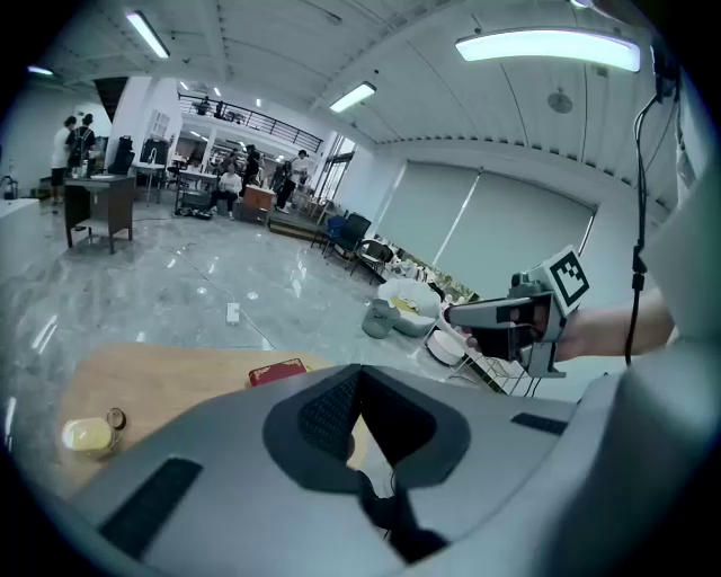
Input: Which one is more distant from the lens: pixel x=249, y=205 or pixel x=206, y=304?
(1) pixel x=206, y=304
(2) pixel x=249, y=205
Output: 2
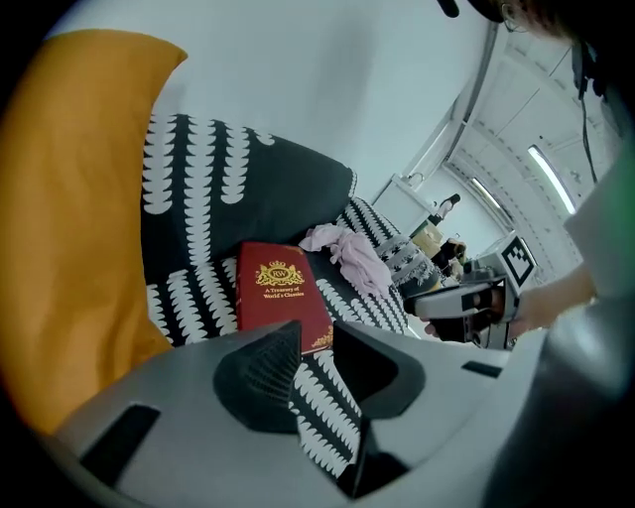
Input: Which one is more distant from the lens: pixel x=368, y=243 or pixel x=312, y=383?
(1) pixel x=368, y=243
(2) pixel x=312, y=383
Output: 1
